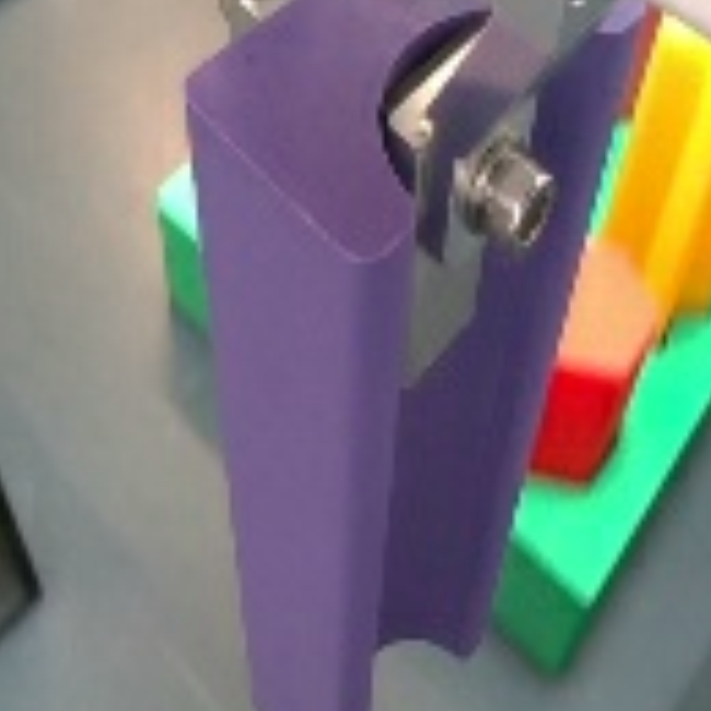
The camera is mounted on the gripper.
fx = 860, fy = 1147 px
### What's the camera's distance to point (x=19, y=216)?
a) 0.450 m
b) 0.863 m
a)

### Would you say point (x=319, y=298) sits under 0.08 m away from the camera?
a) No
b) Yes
a)

